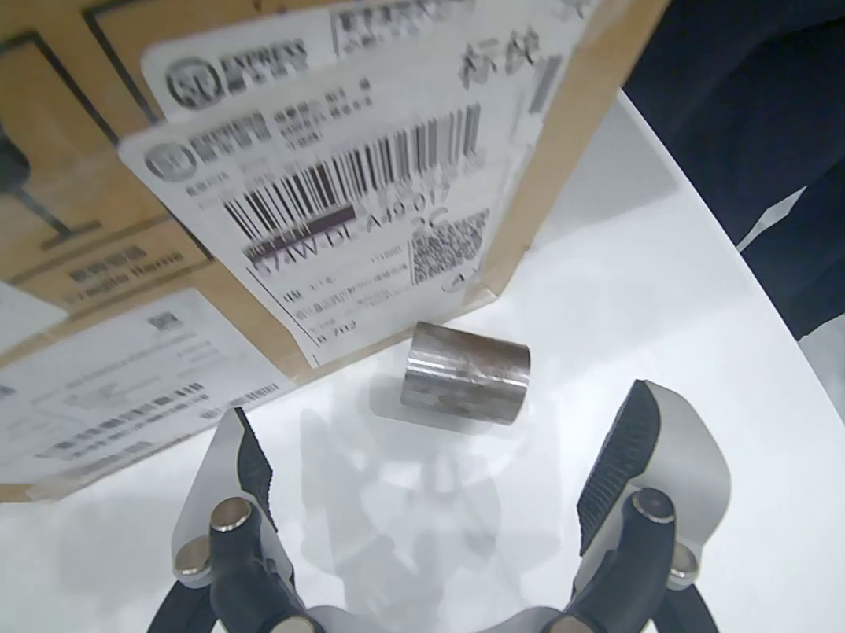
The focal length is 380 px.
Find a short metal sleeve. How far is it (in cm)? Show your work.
Position in the image: (466, 383)
Edge pixels: (407, 362), (526, 390)
Size in pixels = √((526 - 407)² + (390 - 362)²) = 122 px
True size ≈ 4.9 cm
Distance from the camera = focal length × true size / size in pixels = 380 × 4.9 / 122 = 15.3 cm
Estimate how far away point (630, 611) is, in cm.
6.3
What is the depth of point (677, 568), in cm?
7.5
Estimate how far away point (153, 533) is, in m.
0.154
